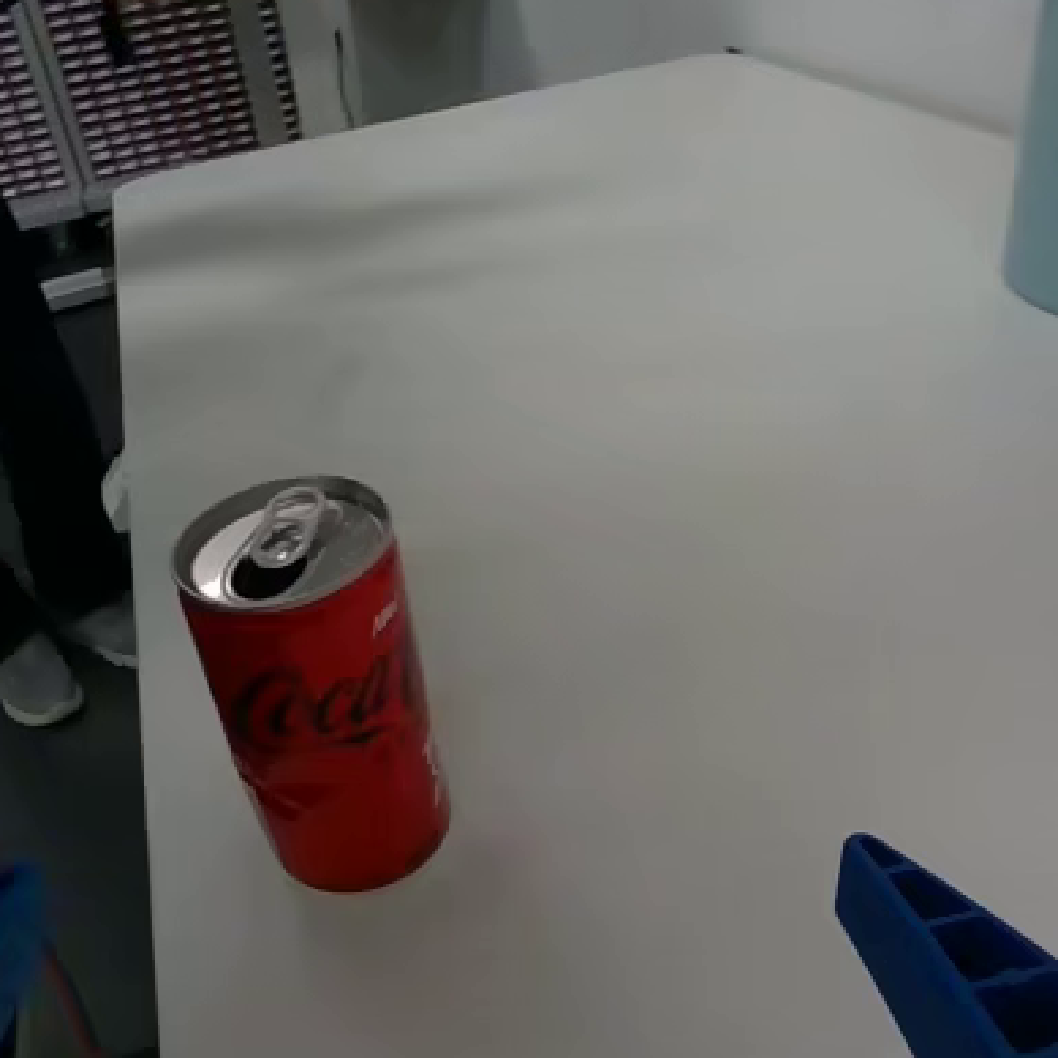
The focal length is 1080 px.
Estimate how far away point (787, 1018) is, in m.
0.242
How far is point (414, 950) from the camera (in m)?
0.271
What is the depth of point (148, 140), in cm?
325.7
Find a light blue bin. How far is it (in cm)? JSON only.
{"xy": [1053, 246], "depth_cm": 49.0}
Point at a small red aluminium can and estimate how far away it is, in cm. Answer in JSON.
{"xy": [300, 626], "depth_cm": 23.1}
